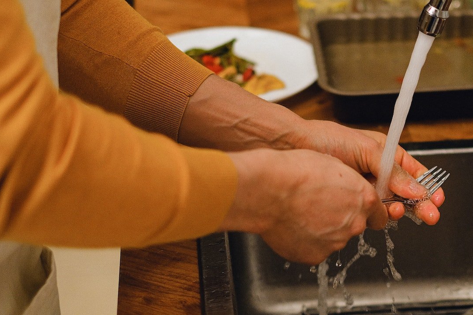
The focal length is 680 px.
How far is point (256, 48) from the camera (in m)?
1.511
